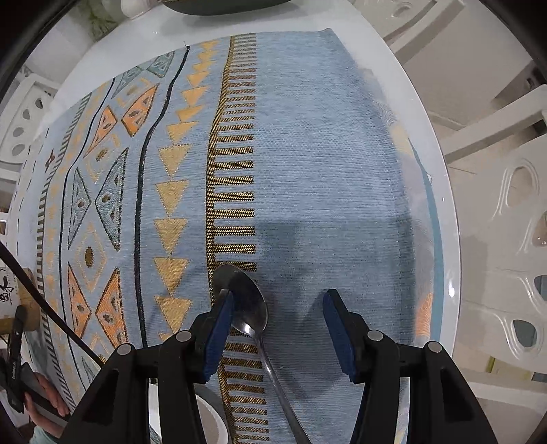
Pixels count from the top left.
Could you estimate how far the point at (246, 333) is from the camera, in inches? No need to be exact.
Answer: It's about 5 in away.
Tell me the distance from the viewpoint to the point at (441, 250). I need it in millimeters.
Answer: It's about 121 mm away.
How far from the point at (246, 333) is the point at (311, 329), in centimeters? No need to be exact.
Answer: Estimated: 4 cm.
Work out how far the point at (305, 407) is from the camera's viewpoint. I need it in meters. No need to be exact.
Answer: 0.11 m or so.
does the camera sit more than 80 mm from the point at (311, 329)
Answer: Yes.
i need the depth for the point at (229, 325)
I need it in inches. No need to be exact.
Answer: Around 4 in.
